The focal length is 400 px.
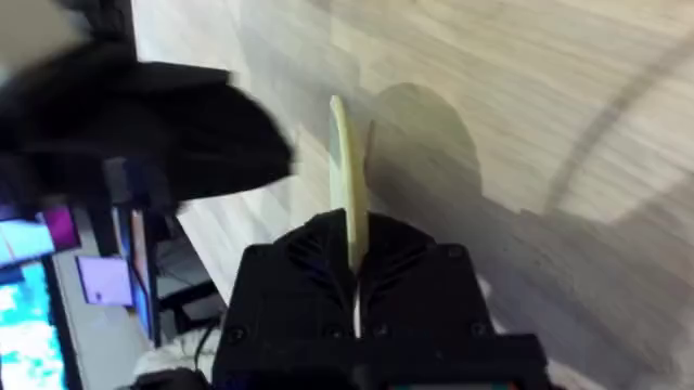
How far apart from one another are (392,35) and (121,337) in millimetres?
2713

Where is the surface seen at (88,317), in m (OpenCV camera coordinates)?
(-1.602, 0.785, 2.411)

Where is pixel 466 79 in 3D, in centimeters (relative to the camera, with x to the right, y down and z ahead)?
(5.5, -5.2, 18.9)

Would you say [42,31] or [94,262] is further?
[94,262]

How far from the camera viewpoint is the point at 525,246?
0.184 metres

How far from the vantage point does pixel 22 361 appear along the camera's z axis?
90.33 inches

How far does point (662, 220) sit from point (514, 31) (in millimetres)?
91

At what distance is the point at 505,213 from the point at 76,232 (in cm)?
210.0

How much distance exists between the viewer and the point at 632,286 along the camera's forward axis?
0.499 feet

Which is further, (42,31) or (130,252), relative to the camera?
(130,252)

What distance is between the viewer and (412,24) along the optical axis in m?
0.207

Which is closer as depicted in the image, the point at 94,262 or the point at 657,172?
the point at 657,172

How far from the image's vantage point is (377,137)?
247mm

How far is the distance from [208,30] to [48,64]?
258 millimetres

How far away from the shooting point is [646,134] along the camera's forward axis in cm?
13.8

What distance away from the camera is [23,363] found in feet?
7.510

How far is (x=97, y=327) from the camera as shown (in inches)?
93.51
